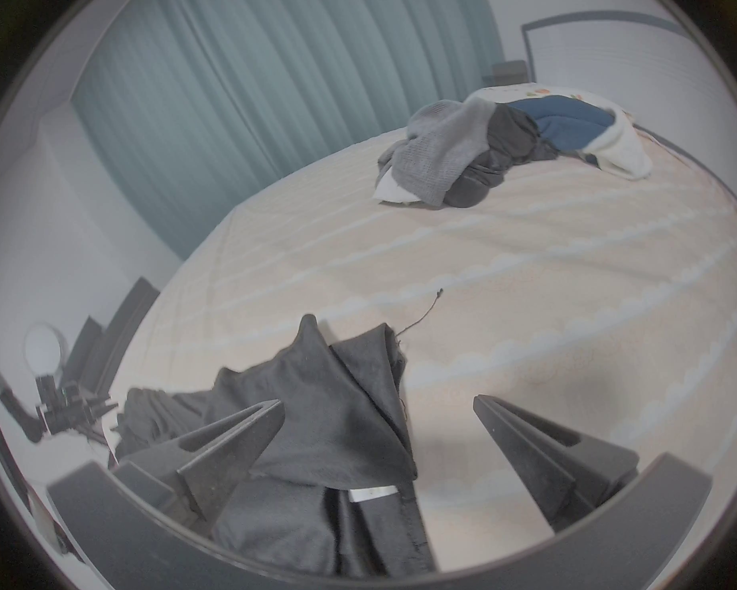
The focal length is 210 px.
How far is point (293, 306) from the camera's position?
9.31 inches

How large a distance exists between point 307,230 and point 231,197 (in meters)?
1.62

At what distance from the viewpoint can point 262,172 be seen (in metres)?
1.29

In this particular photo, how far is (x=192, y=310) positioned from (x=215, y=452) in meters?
0.49

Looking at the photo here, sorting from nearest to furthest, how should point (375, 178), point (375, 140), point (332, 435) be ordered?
point (332, 435)
point (375, 178)
point (375, 140)

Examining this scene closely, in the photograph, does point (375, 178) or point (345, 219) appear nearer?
point (345, 219)

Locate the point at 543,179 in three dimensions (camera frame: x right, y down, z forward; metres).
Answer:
(0.251, -0.168, 0.218)

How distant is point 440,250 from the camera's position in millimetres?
203

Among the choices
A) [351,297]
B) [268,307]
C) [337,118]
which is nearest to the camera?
[351,297]

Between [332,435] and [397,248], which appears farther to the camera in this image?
[397,248]

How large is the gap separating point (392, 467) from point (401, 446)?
1.4 cm

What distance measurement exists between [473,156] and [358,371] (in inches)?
11.09

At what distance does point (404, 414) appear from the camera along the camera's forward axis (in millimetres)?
122

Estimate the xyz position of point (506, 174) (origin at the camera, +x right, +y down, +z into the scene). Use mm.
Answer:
(214, -189, 256)

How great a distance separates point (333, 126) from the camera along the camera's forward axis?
3.562 feet

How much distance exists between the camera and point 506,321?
13.3 centimetres

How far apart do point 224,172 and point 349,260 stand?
5.691 feet

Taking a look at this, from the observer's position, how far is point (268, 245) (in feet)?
1.32

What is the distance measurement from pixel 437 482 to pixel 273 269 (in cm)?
33.8

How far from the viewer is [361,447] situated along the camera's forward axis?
0.372ft

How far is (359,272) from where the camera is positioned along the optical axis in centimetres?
22.8

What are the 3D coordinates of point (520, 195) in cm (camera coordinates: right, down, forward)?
(19.5, -12.9, 21.3)

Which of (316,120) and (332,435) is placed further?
(316,120)
